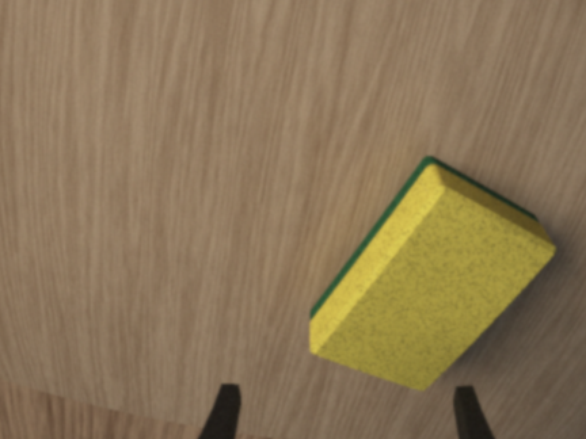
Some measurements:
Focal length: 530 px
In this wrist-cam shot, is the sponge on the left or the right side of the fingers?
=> Right.
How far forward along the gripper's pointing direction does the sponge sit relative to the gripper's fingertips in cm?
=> 4.4 cm.
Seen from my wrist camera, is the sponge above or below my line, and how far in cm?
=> Up by 1.2 cm.
